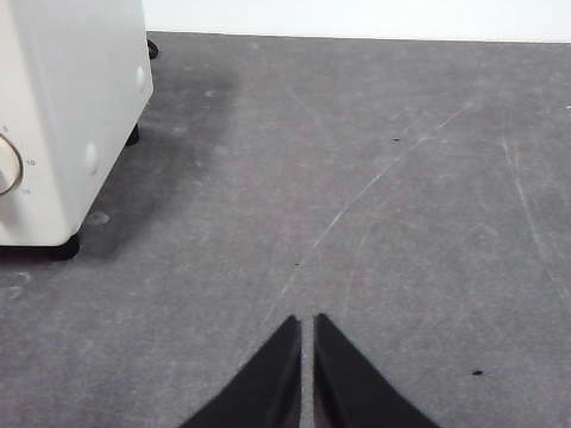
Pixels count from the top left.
Q1. what is distance of the surface at (80,271) to the camera
A rough figure will do. Spell it out.
A1. thirty-one centimetres

Q2. So which is further, the surface at (195,137) or the surface at (54,64)?
A2. the surface at (195,137)

Q3. What's the depth of the surface at (384,209) in this frame? A rough figure will do. Spell it out.
A3. thirty-seven centimetres

